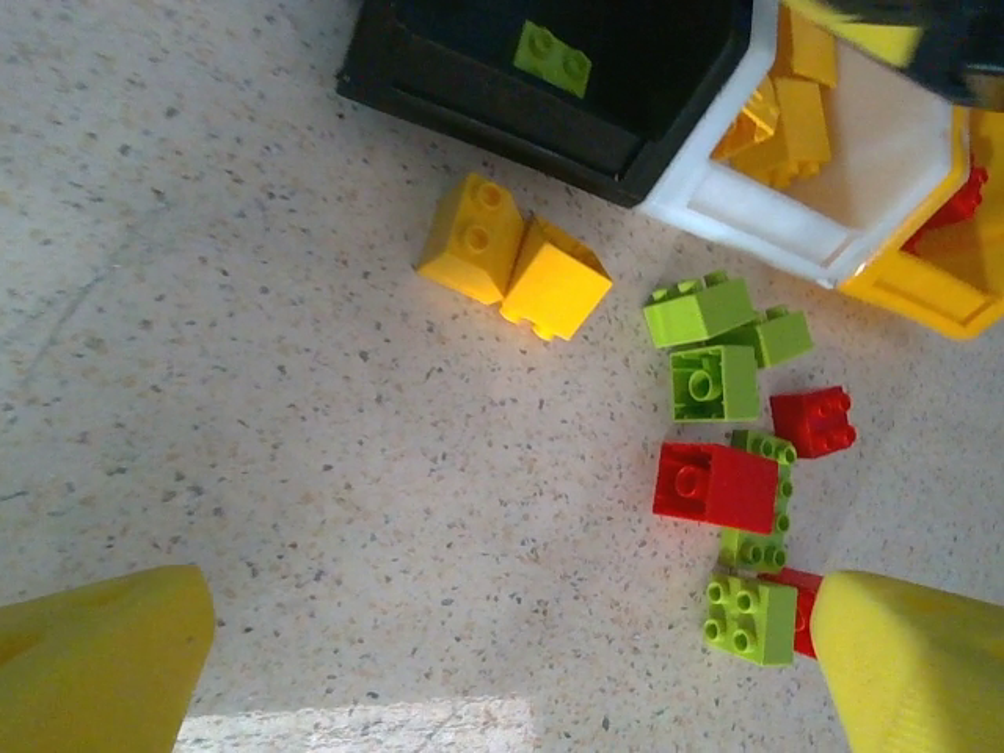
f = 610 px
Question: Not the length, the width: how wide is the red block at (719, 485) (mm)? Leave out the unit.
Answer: 31

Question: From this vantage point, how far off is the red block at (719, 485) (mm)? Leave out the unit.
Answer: 243

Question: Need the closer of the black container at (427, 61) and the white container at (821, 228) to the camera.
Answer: black container

